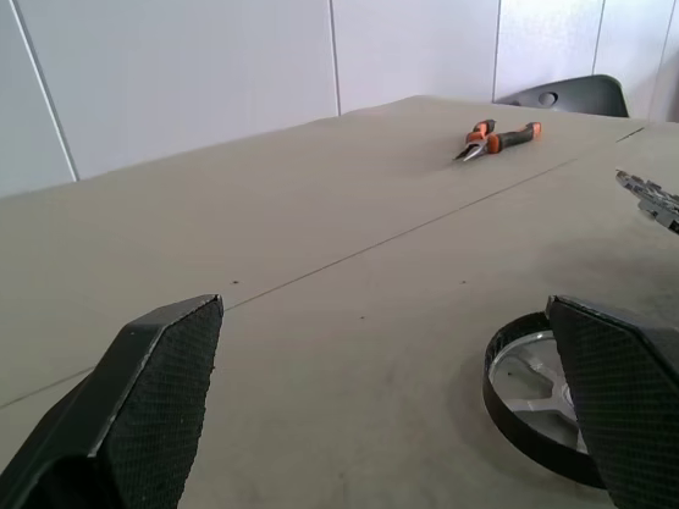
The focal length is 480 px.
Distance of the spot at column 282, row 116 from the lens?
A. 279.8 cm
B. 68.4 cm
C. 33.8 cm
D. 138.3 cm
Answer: B
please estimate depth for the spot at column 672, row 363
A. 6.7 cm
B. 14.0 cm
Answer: A
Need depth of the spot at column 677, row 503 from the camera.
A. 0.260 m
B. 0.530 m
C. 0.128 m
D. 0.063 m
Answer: D
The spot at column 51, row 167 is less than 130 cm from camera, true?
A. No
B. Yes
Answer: B
